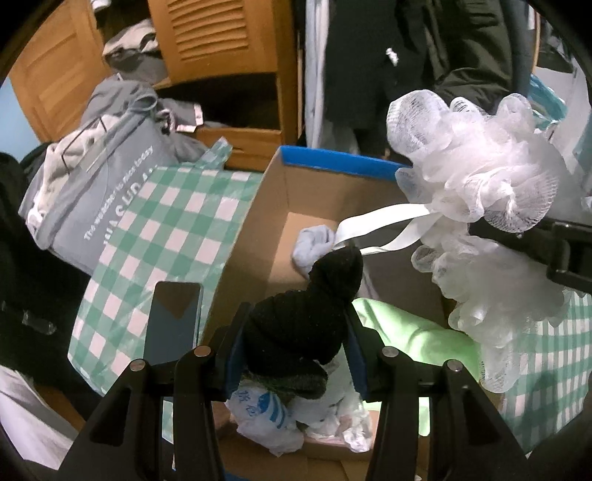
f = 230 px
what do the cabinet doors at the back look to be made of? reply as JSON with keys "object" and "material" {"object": "cabinet doors", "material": "wood"}
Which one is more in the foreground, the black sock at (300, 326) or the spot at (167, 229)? the black sock
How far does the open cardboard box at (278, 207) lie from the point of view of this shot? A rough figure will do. ~25 cm
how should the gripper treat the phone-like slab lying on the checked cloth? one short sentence Grip it lightly by its edges and avoid pressing on the flat face.
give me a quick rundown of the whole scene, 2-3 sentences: A gripper is over an open cardboard box holding a black fabric bundle, a light green cloth and some crumpled plastic, with white mesh puffs at the right. The box sits on a green-and-white checked cloth, with a dark phone-like slab and a grey printed bag to the left. Behind it are wooden cabinet doors and hanging clothes.
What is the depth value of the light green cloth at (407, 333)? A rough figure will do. ~17 cm
